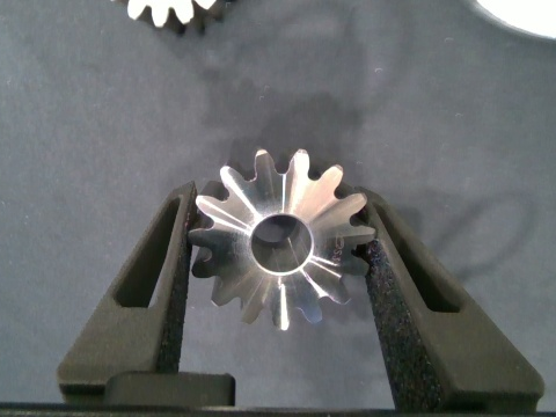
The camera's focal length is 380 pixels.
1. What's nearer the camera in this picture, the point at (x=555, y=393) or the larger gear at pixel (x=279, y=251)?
The larger gear at pixel (x=279, y=251), by the look of it.
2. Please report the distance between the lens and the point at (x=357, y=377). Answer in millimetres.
It's about 191mm away.
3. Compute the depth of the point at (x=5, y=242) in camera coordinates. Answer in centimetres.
It's about 16cm away.
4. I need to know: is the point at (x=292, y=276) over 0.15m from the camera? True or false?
false
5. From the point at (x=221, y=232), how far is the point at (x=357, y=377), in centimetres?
Around 13cm.
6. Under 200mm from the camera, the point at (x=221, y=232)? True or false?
true
